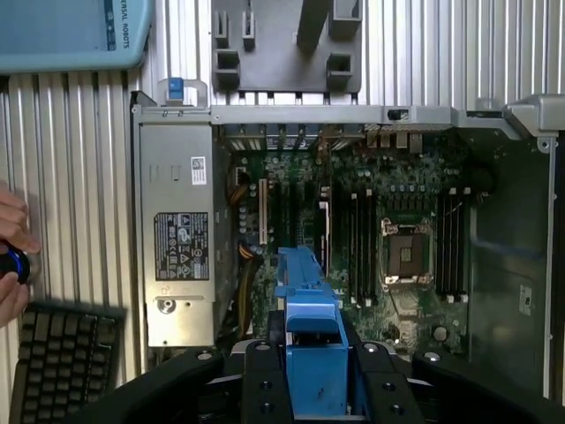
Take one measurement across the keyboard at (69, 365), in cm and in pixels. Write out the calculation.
Physical span: about 12.6 cm
Endpoints: (18, 360), (113, 371)
Apparent span = sqrt((113 - 18)^2 + (371 - 360)^2) = 96 px
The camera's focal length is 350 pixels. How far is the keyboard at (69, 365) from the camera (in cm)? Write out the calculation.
Depth = focal length * physical span / apparent span = 350 * 12.6 / 96 = 45.9 cm
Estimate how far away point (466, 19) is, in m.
0.486
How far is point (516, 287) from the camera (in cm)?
39.4
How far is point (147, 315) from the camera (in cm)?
32.9
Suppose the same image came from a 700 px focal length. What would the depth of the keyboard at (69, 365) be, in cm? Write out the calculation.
Depth = focal length * physical span / apparent span = 700 * 12.6 / 96 = 91.9 cm
